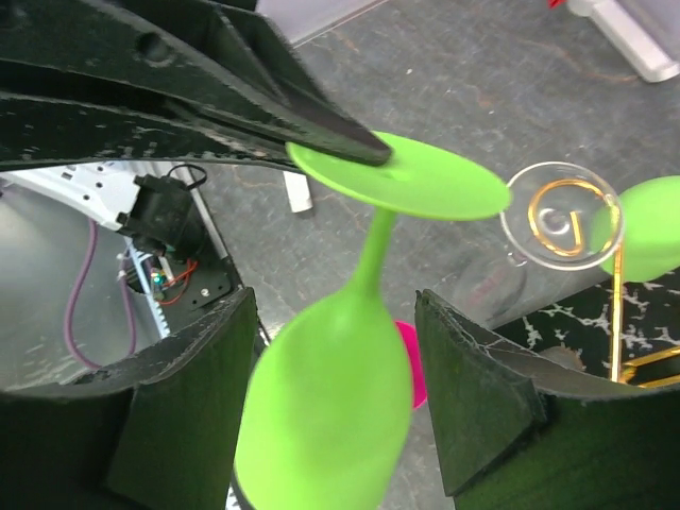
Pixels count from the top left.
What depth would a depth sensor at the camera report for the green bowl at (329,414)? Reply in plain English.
Its depth is about 15.6 cm.
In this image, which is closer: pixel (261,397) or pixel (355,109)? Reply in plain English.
That would be pixel (261,397).
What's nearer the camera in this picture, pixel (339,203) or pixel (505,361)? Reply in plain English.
Pixel (505,361) is closest.
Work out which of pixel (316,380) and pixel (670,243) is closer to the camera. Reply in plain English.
Pixel (316,380) is closer.
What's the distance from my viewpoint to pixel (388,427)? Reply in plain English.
Pixel (388,427) sits about 16.9 cm away.
